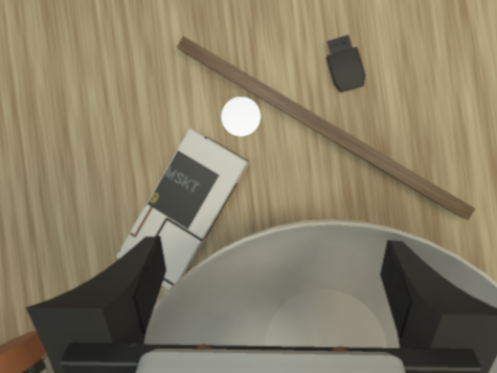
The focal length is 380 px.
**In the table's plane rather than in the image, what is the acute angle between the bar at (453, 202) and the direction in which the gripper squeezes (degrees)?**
30

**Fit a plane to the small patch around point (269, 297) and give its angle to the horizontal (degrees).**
40

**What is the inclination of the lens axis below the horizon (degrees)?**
80

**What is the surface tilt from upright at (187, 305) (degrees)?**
27

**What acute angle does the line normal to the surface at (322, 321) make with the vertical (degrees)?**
0

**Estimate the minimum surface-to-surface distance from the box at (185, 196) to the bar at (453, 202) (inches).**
1.5

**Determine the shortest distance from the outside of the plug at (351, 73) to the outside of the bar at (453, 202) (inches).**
0.8

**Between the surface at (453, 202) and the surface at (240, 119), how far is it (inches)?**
5.6

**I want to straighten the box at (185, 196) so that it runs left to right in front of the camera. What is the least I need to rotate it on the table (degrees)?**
60

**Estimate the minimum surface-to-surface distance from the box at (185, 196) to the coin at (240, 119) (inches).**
0.4

